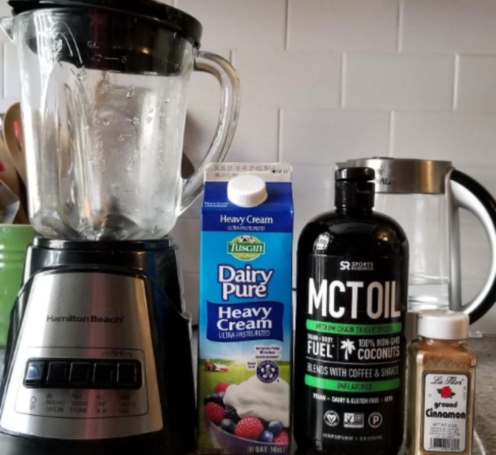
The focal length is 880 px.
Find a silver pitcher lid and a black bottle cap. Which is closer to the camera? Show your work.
Silver pitcher lid: pixel (405, 174), depth ≈ 88.2 cm
Black bottle cap: pixel (354, 188), depth ≈ 66.1 cm
Depths: 66.1 < 88.2
Answer: black bottle cap
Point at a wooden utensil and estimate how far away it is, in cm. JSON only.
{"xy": [15, 138], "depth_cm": 93.8}
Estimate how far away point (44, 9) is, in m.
0.66
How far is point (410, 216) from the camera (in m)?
0.95
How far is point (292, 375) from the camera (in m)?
0.67
